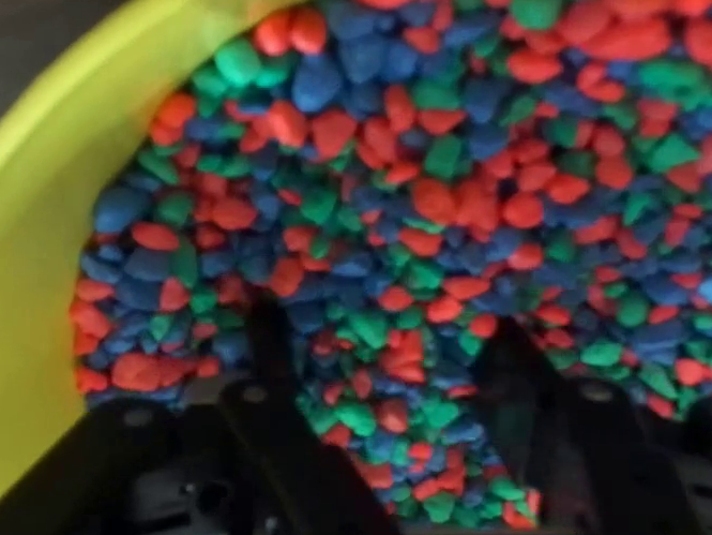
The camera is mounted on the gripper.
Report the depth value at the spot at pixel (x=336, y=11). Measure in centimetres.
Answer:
Looks like 10.8 centimetres.
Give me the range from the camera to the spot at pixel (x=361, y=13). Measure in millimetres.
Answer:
About 108 millimetres from the camera.
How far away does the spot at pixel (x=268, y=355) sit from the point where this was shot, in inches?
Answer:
It's 5.5 inches away.
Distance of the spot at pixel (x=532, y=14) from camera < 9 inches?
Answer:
yes
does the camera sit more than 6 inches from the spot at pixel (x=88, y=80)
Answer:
no
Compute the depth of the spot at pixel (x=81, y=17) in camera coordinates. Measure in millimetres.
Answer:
The spot at pixel (x=81, y=17) sits about 144 millimetres away.
